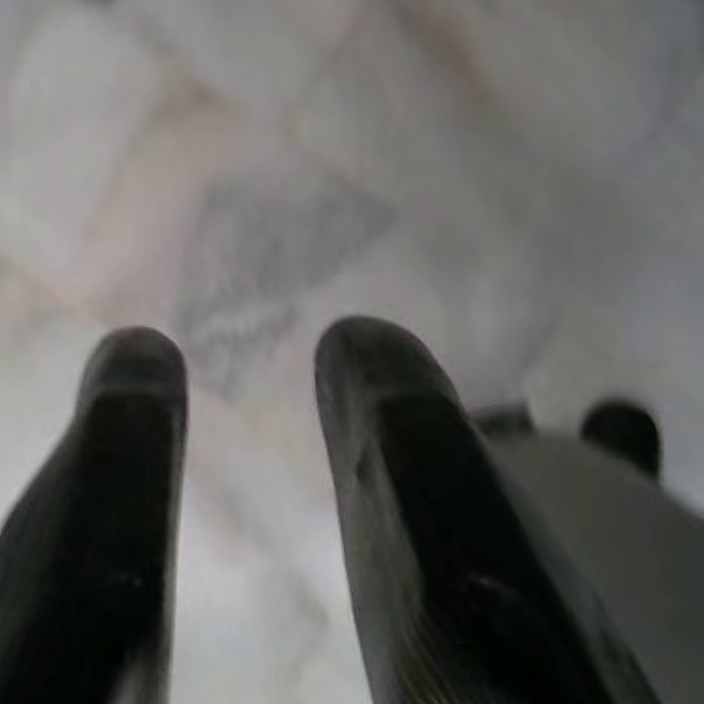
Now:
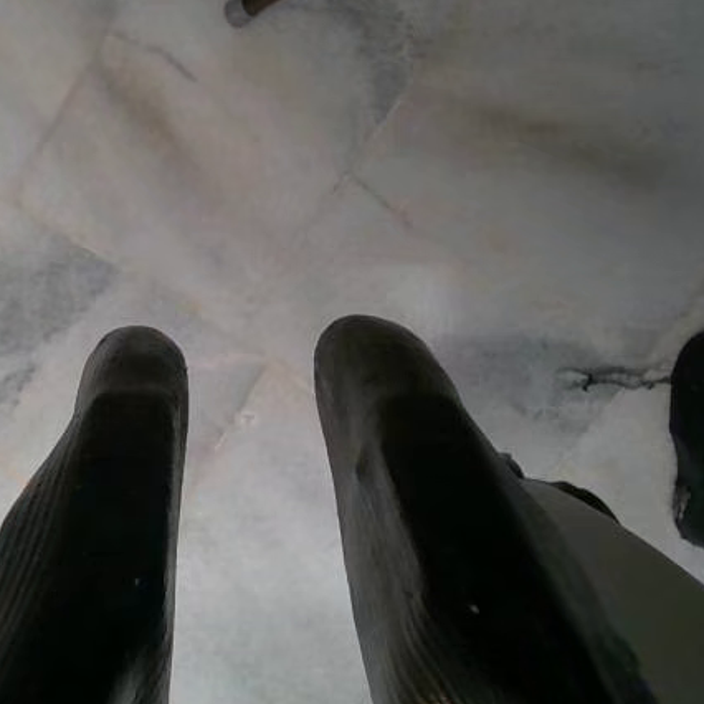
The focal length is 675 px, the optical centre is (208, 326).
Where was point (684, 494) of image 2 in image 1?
out of view
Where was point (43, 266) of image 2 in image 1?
[313, 205]
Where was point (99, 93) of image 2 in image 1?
[390, 21]
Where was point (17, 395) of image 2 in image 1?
[272, 344]
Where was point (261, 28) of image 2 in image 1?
out of view
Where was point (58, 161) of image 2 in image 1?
[338, 92]
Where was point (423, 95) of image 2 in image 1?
out of view
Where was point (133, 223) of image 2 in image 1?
[419, 163]
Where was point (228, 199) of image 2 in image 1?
[530, 141]
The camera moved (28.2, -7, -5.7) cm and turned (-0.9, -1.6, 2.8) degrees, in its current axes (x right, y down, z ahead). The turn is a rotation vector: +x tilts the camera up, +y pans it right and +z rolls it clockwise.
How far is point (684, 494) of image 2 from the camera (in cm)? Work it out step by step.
Same point in image 1: out of view, so can't triangulate
Depth by eye ≈ 59.6 cm
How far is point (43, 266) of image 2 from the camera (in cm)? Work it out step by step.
Same point in image 1: (313, 205)
Lens distortion: small
Corrected for the turn = (313, 205) rotated by (0.9, 1.6, -2.8) degrees = (326, 188)
Parallax in x = 326 − 43 = 283 px
Pixels from centre = 326 − 208 = 118 px
Depth = (focal length × move right − pixels from centre × move ahead) ÷ parallax = (675 × 28.2 − 118 × (-5.7)) ÷ 283 = (19035 − (-672.6)) ÷ 283 = 19707.6 ÷ 283 = 69.6 cm
